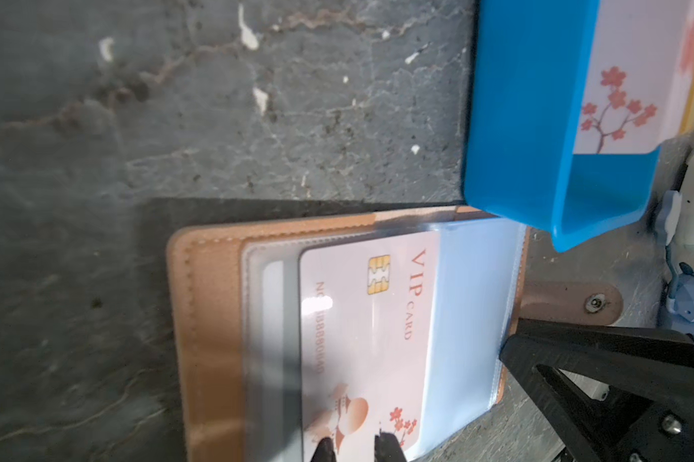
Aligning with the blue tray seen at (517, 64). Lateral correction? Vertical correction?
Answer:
right: 5.0 cm, then up: 9.4 cm
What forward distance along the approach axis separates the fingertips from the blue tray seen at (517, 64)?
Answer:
5.8 cm
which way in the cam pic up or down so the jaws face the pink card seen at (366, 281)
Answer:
up
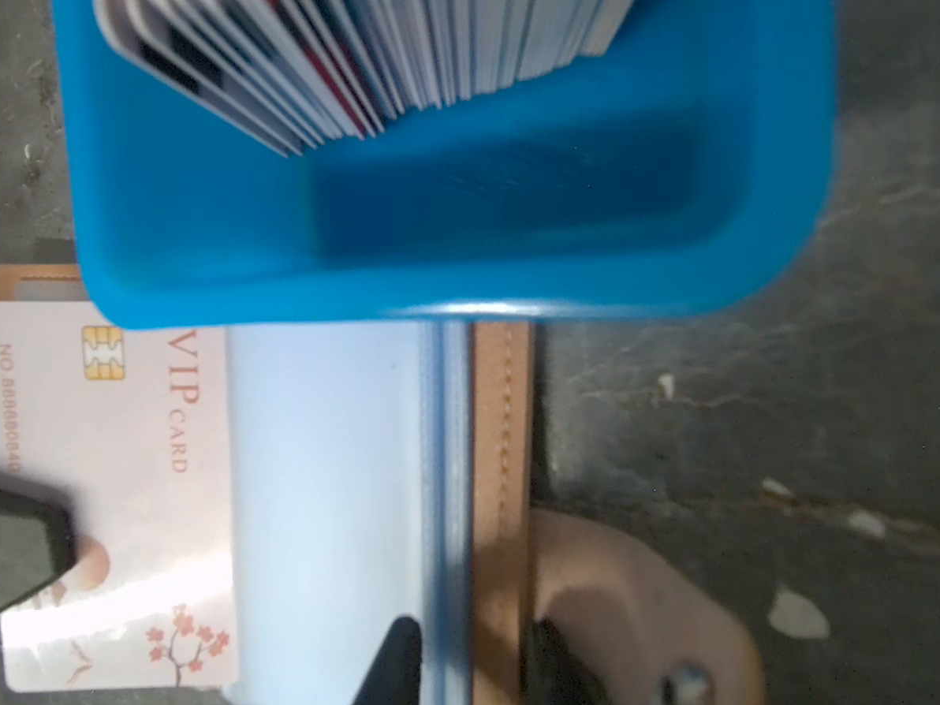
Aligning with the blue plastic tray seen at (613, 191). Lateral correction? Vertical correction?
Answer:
right: 2.1 cm, then up: 7.0 cm
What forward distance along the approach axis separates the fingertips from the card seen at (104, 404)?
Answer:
3.8 cm
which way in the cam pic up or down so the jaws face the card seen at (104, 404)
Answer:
up
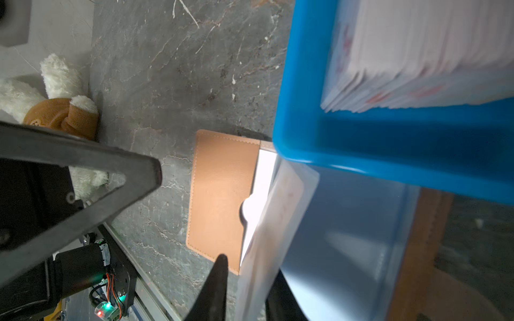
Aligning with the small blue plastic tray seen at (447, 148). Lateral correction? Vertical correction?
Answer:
right: 9.1 cm, then up: 5.6 cm
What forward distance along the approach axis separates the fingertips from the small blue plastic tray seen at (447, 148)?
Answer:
1.4 cm
